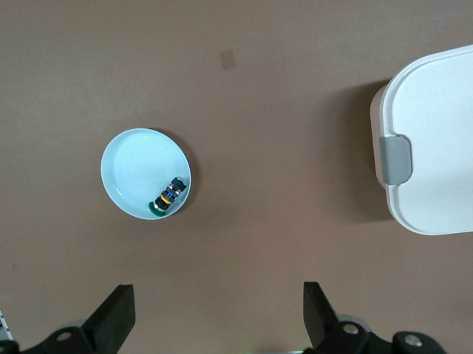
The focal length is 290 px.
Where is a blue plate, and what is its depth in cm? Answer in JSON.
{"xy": [142, 160], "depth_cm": 57.0}
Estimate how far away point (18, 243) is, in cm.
66.0
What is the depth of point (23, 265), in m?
0.675
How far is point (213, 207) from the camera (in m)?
0.581
